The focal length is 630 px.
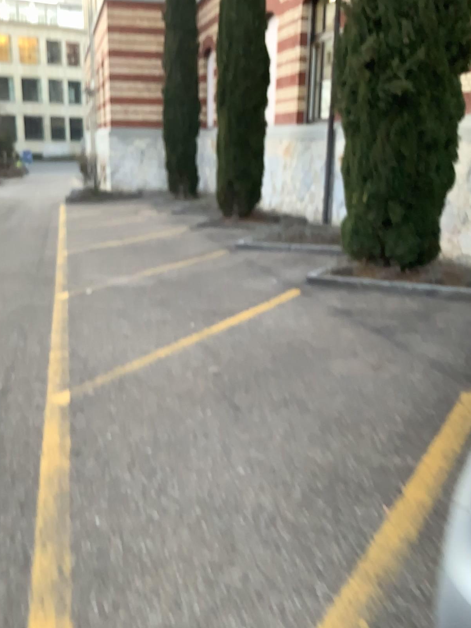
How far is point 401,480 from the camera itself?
299 centimetres

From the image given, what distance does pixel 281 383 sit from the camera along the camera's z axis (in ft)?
14.1

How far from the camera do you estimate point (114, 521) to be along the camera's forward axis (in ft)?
8.71

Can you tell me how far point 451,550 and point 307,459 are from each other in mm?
1837

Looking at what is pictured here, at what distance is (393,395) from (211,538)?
1.97 meters

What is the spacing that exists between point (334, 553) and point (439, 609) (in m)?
1.08

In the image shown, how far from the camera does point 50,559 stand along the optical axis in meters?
2.40

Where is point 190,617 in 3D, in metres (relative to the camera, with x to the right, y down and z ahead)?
(-0.15, 1.01, 2.11)

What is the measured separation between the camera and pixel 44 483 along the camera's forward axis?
296 cm

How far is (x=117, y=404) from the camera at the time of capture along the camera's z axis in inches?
156

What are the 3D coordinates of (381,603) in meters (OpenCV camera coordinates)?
(0.49, 0.98, 2.16)

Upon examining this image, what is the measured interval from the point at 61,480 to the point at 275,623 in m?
1.35

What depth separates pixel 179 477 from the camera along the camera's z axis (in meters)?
3.02

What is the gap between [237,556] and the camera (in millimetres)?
2433

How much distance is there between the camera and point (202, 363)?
4730 millimetres

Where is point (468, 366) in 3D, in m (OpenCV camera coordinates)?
(1.72, 0.39, 4.68)
